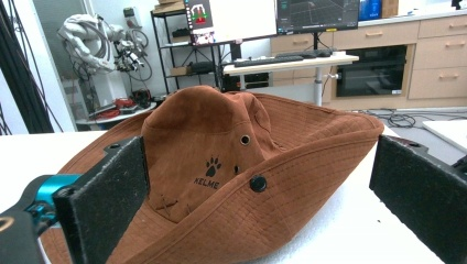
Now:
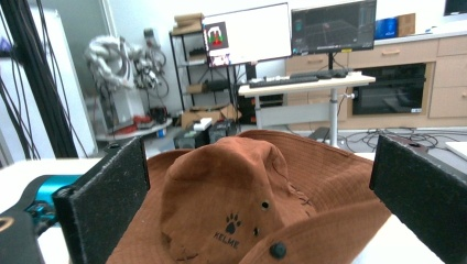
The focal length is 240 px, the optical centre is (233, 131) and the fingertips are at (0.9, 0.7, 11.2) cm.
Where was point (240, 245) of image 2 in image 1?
[220, 186]
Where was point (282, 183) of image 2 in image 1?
[265, 135]
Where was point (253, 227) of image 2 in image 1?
[234, 166]
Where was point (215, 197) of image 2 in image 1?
[195, 144]
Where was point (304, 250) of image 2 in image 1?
[285, 181]
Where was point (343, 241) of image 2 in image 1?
[323, 171]
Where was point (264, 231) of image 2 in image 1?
[245, 166]
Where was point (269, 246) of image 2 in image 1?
[249, 179]
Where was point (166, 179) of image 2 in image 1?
[143, 128]
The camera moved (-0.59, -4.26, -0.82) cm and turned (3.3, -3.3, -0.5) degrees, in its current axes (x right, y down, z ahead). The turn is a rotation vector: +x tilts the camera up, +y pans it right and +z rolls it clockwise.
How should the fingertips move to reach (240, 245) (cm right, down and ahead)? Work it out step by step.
In image 1: (220, 186)
Lens distortion: small
Without the rotation = (220, 186) rotated by (-3.3, 3.3, 0.5) degrees = (233, 201)
Parallax in y = 201 - 245 = -44 px
Pixels from centre = 201 - 131 = 70 px
Depth = (focal length · move down - pixels from centre · move ahead) / parallax = (240 · (-4.26) - 70 · (-0.82)) / (-44) = (-1022.4 - (-57.4)) / (-44) = -965 / (-44) = 21.9 cm
Right of the camera = (x - centre x) · depth / focal length = (240 - 233) · 21.9 / 240 = 0.6 cm
Down from the camera = (y - centre y) · depth / focal length = (245 - 131) · 21.9 / 240 = 10.4 cm
From the fingertips = (right, down, depth) - fingertips = (0.6, 10.4, 21.9) - (0.9, 0.7, 11.2) = (-0.3, 9.7, 10.7) cm
If I closed now, would that point be between the fingertips? no
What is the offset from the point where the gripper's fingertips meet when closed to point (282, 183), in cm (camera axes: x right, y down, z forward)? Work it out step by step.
In image 1: (265, 135)
Lens distortion: small
Without the rotation = (265, 135) rotated by (-3.3, 3.3, 0.5) degrees = (279, 149)
Parallax in y = 149 - 183 = -34 px
Pixels from centre = 149 - 131 = 18 px
Depth = (focal length · move down - pixels from centre · move ahead) / parallax = (240 · (-4.26) - 18 · (-0.82)) / (-34) = (-1022.4 - (-14.76)) / (-34) = -1007.64 / (-34) = 29.6 cm
Right of the camera = (x - centre x) · depth / focal length = (282 - 233) · 29.6 / 240 = 6.0 cm
Down from the camera = (y - centre y) · depth / focal length = (183 - 131) · 29.6 / 240 = 6.4 cm
From the fingertips = (right, down, depth) - fingertips = (6.0, 6.4, 29.6) - (0.9, 0.7, 11.2) = (5.1, 5.7, 18.4) cm
If I closed now, would that point be between the fingertips? no
